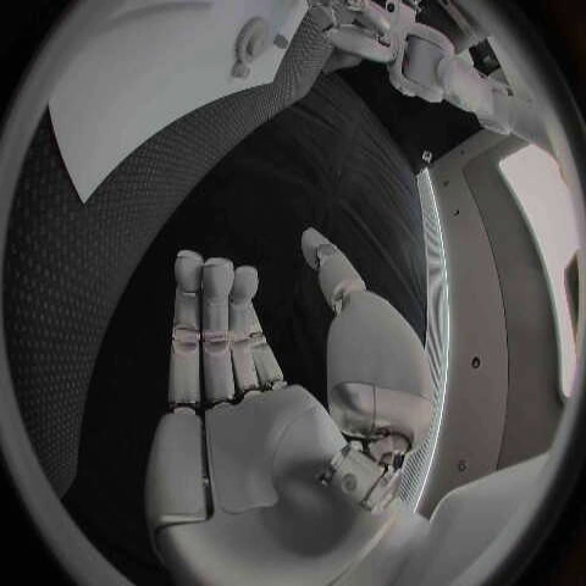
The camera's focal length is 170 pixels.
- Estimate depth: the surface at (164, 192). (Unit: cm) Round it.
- about 19cm
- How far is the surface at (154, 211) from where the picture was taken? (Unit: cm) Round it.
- about 19cm
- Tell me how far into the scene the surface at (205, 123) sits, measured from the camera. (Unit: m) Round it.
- about 0.18m
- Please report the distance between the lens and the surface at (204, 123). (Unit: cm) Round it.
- about 18cm
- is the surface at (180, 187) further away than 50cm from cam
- no
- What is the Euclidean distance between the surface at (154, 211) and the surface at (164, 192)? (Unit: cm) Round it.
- about 3cm
